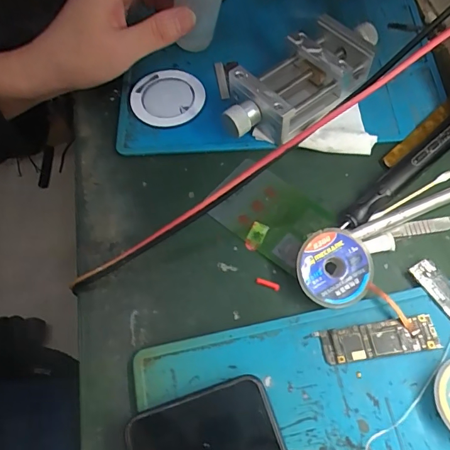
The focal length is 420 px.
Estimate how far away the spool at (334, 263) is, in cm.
24.9
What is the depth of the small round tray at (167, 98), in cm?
32.2
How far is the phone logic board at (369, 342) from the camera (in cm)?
23.4
